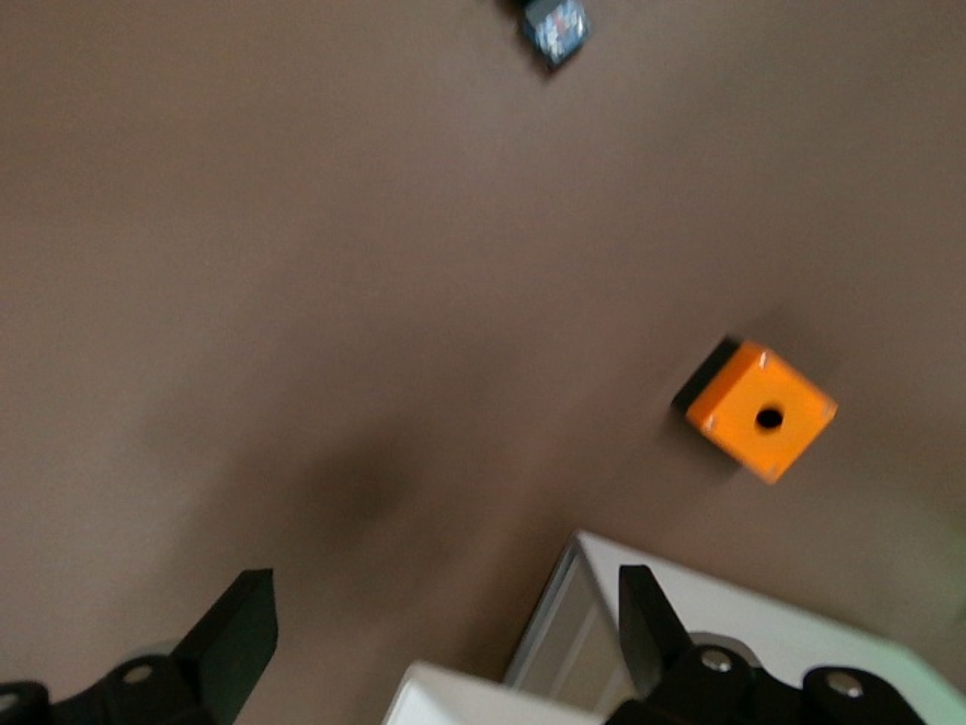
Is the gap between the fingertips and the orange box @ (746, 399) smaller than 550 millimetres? Yes
